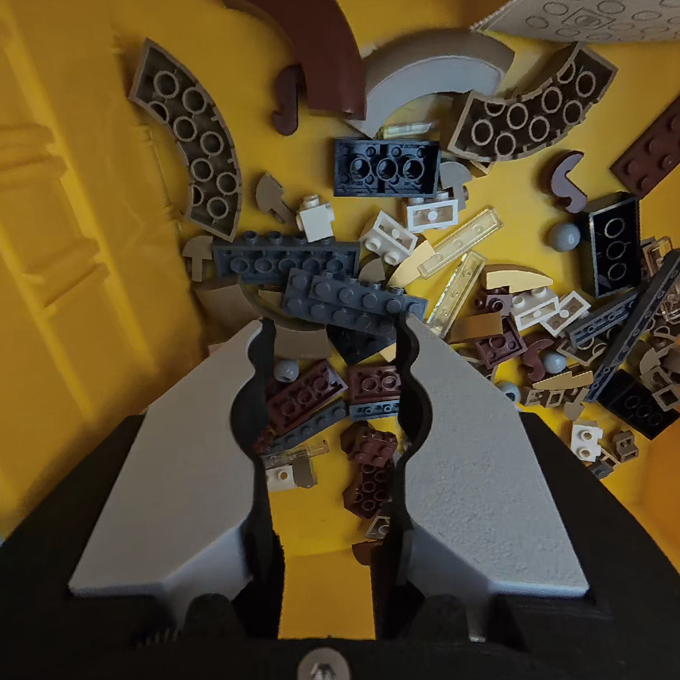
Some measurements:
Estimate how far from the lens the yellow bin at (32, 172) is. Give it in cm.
8.8
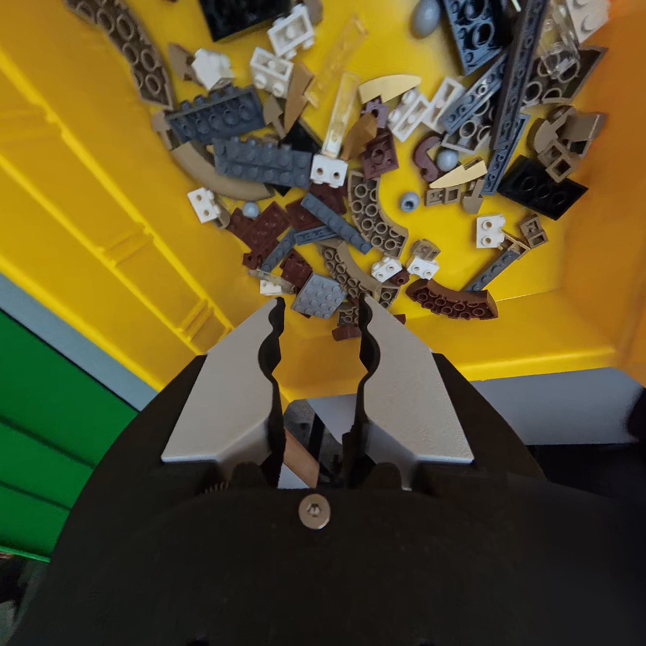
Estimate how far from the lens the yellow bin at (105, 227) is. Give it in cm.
11.3
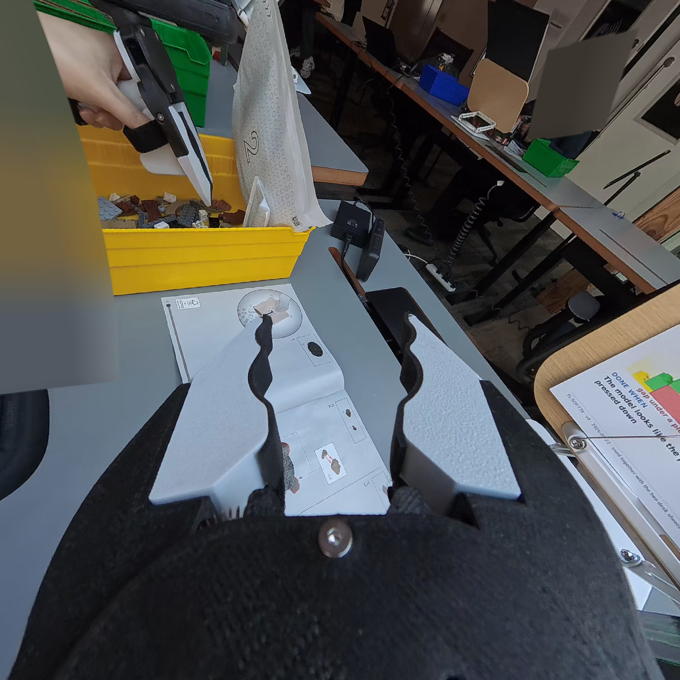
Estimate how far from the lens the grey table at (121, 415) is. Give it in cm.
27.1
